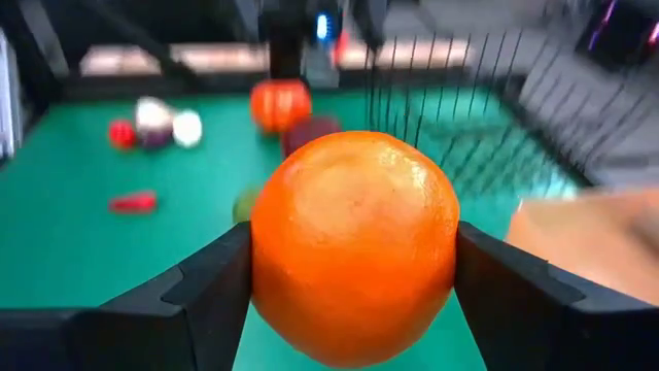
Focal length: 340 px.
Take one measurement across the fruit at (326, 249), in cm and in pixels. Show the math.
Real size ≈ 5.7 cm
Opposite edges: (251, 249), (455, 249)
Size in the image = 455 - 251 = 204 px
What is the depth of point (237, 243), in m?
0.09
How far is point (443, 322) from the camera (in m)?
0.29
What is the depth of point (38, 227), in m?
0.34
